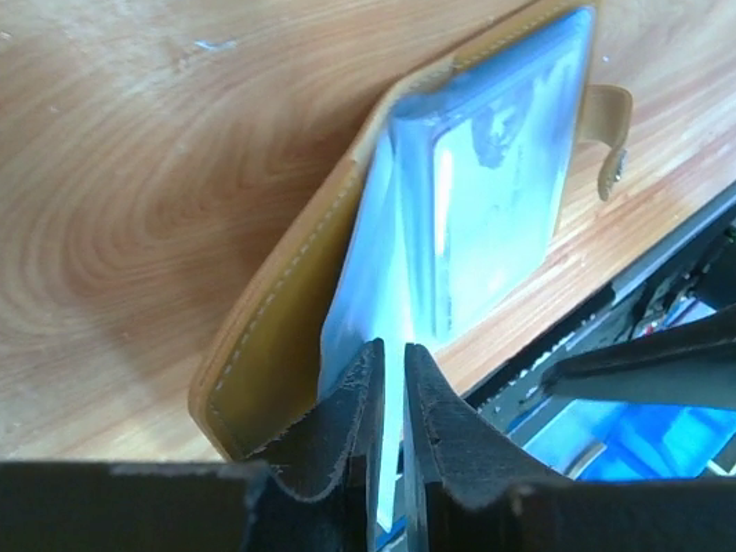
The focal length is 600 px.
[request] What's the extra depth of the surface at (728, 385) beyond the surface at (269, 69)? Roughly is fine.
[reply] Roughly 3 centimeters.
[request] Using depth, how far is the surface at (615, 333) from the desk near (10, 153)? Roughly is fine.
[reply] Roughly 43 centimeters.
[request] Camera-to-card holder near (279, 319) range? Roughly is fine.
[reply] Roughly 12 centimeters.
[request] Please report the distance between the lens and the desk near (10, 153). Roughly is fine.
[reply] Roughly 9 centimeters.
[request] Need depth of the surface at (394, 14) from the camera. Roughly is fine.
[reply] Roughly 12 centimeters.
